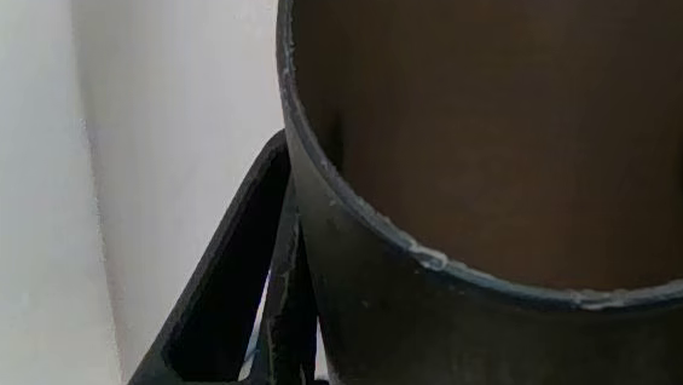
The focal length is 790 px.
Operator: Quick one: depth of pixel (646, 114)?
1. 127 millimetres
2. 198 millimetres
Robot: 1.
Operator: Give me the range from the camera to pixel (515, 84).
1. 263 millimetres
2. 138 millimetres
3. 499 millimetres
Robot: 2.
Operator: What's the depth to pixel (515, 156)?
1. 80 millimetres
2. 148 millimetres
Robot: 2.
